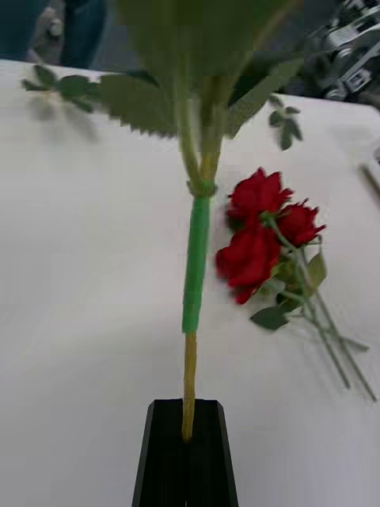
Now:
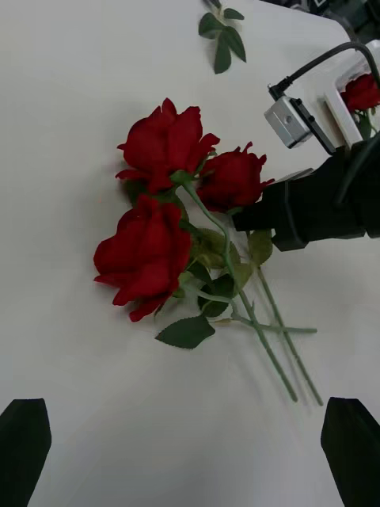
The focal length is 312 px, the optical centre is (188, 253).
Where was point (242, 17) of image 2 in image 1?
[299, 111]
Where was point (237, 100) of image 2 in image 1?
[298, 168]
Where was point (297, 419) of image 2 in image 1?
[354, 406]
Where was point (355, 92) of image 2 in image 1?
out of view
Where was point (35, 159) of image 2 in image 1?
[181, 202]
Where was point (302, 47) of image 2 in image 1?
[345, 128]
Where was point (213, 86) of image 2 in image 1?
[280, 159]
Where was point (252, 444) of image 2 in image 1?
[319, 412]
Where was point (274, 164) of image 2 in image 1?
[327, 214]
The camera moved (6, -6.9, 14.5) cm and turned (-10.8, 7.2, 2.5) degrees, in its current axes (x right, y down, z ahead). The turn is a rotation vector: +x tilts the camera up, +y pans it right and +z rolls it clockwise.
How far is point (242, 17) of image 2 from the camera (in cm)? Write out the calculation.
In image 1: (299, 111)
Lens distortion: too large to triangulate
Depth ≈ 50.8 cm
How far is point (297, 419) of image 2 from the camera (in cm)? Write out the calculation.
In image 1: (354, 406)
Lens distortion: small
Corrected for the turn = (354, 406) rotated by (10.8, -7.2, -2.5) degrees = (302, 327)
Shift in y = 327 - 419 = -92 px
Pixels from centre = 327 - 253 = 74 px
Depth = (focal length · move down - pixels from centre · move ahead) / shift = (312 · (-6.9) - 74 · 14.5) / (-92) = (-2152.8 - 1073) / (-92) = -3225.8 / (-92) = 35.1 cm
